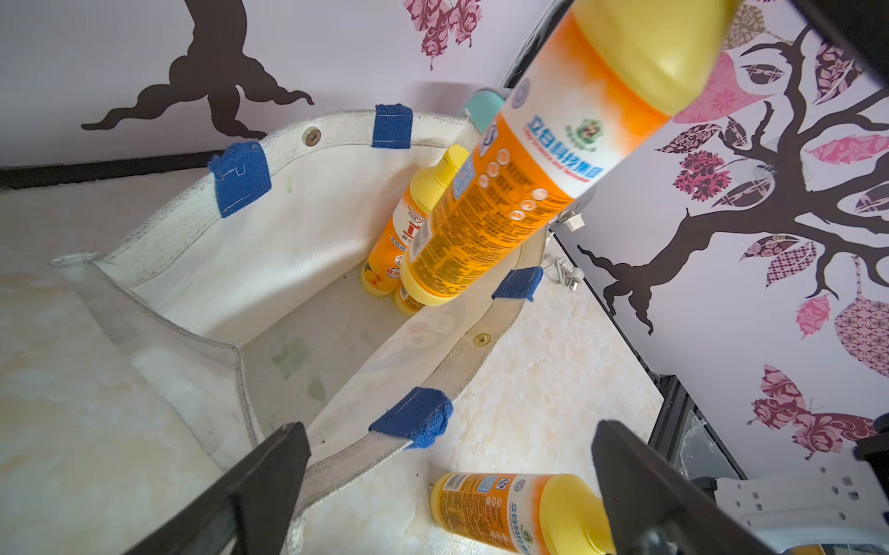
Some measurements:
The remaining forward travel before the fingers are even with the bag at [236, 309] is 17.5 cm.
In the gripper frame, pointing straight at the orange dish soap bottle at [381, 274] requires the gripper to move down.
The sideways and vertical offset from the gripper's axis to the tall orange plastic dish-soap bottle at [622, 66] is 5.6 cm right and 9.7 cm up.
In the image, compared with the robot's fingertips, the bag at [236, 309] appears higher.
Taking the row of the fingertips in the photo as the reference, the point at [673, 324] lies above it.
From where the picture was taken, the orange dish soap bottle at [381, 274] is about 40.0 cm away.
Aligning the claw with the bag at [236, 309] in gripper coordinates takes 19.3 cm left and 7.3 cm down.
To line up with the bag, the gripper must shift left.
